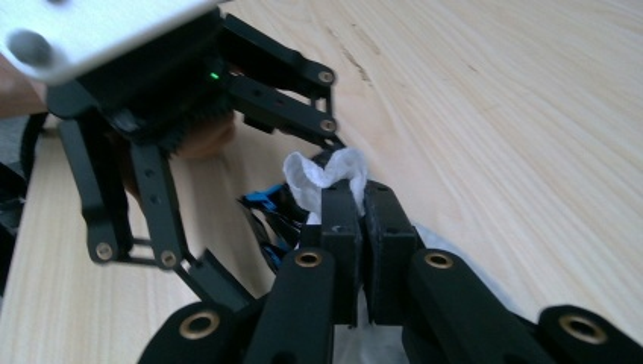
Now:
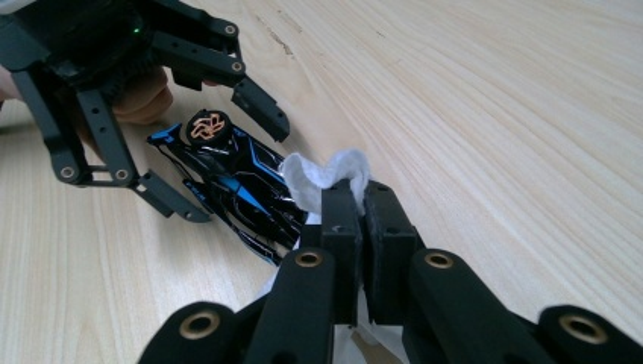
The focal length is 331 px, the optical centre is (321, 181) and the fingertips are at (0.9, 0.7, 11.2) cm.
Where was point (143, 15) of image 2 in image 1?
[224, 56]
